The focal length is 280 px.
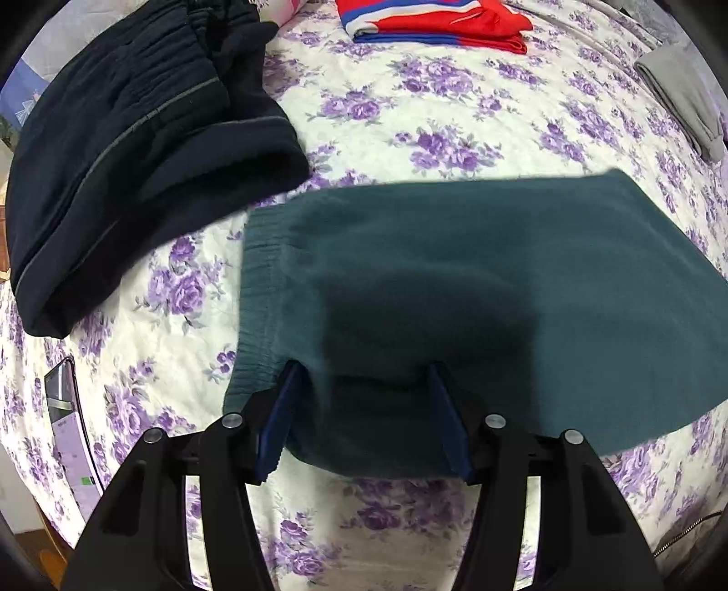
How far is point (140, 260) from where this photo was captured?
0.128m

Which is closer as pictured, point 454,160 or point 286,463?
point 286,463

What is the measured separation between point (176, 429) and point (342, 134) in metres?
0.195

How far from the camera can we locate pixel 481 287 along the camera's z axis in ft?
0.385

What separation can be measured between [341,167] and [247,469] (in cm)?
15.4

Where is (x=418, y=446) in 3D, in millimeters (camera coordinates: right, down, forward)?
(24, 63, 107)

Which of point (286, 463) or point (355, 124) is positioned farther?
point (355, 124)

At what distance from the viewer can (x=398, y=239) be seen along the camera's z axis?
0.411 ft

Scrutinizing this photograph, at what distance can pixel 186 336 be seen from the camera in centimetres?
12.1

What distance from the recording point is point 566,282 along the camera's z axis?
11.9 centimetres

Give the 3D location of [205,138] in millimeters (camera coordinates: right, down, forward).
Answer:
(-80, -82, 110)

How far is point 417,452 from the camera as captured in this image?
10.6 cm

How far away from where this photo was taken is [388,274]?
11.8 centimetres

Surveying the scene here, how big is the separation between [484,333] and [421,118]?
144 millimetres

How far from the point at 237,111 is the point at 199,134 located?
1.22 inches

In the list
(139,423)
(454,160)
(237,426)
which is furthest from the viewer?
(454,160)

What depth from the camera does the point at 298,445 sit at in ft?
0.361

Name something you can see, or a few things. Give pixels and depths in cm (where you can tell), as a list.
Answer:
- purple-flowered bedsheet (446, 113): 15.9 cm
- dark teal pants (478, 282): 11.8 cm
- phone (68, 423)
